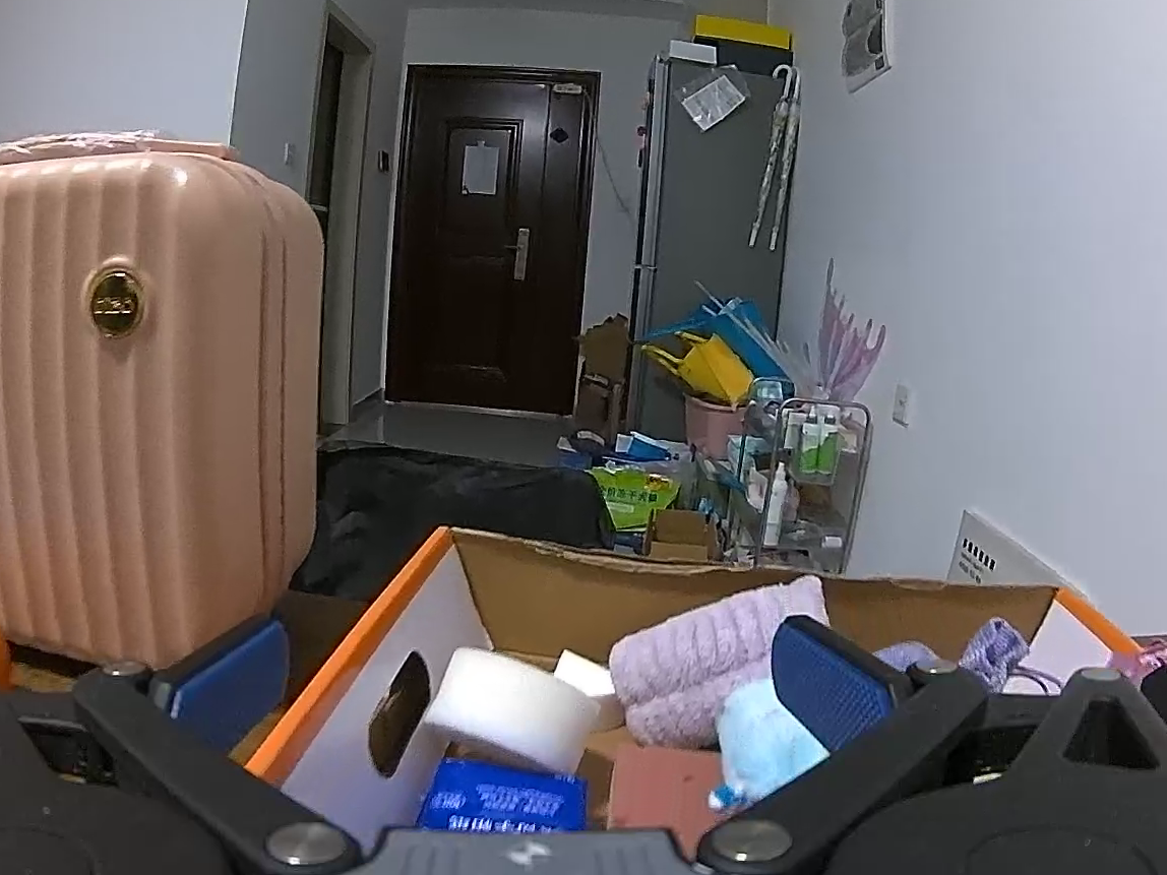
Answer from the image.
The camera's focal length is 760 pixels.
### Now find how far the open cardboard box located at (373, 652) is from the lilac towel located at (703, 655). Answer in inches. Use a full sentence.
Between the lilac towel and the open cardboard box, the distance is 5 inches.

### Now find how far the pink suitcase located at (48, 408) is from the blue packet located at (499, 799). Answer in inches. Use a full sentence.
Between the blue packet and the pink suitcase, the distance is 9 inches.

### What is the maximum extent of the white foam block? Answer in inches. Use a full sentence.
Lengthwise, the white foam block comes in at around 2 inches.

### Distance of the pink suitcase from the lens? Answer in inches. Use a full sentence.
The camera's distance to the pink suitcase comes out to 11 inches.

### I'd like the distance from the camera to the white foam block. Answer in inches. Use a full sentence.
The distance between the lens and the white foam block is 10 inches.

### What distance is the open cardboard box from the camera at? Answer in inches. Use a full sentence.
The open cardboard box sits 10 inches from the camera.

